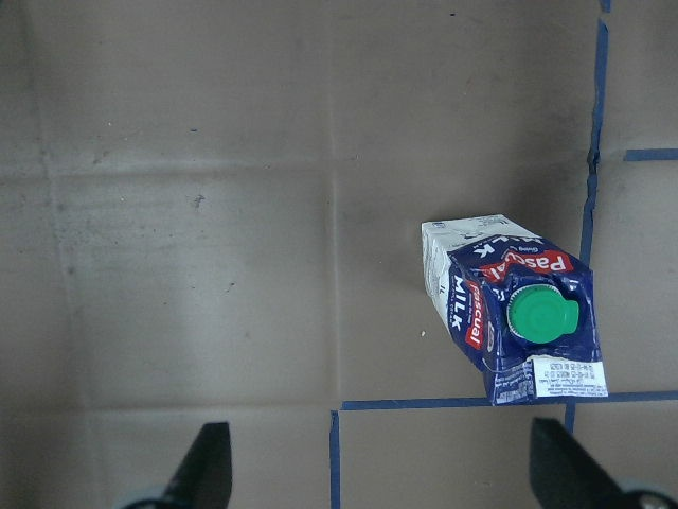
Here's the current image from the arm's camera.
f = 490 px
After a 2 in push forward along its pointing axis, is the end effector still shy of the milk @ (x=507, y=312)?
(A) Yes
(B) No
A
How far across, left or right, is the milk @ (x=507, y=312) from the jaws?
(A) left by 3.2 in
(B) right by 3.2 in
B
